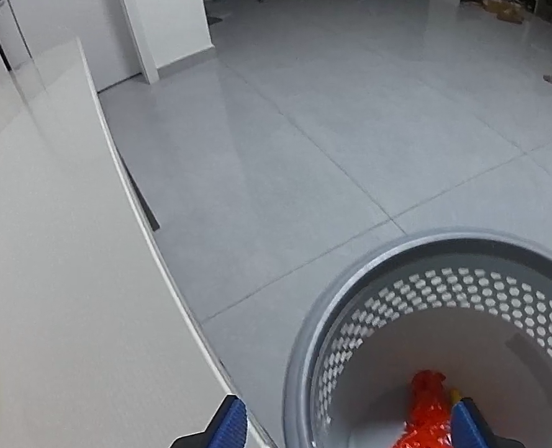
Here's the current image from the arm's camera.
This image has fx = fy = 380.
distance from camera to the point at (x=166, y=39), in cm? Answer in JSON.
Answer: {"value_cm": 208.5}
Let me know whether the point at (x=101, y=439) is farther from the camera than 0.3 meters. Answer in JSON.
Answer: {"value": false}
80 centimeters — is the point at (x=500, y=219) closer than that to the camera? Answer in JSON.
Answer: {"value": false}
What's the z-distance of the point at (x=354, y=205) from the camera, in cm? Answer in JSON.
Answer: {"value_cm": 126.4}
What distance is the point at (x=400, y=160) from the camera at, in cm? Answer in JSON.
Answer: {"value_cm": 138.9}
